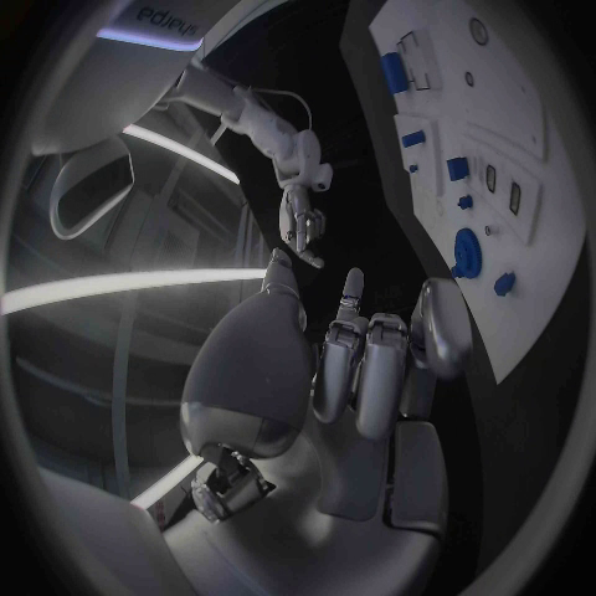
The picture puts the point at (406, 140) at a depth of 17 centimetres.
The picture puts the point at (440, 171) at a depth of 16 centimetres.
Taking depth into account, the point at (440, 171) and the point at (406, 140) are 6 centimetres apart.
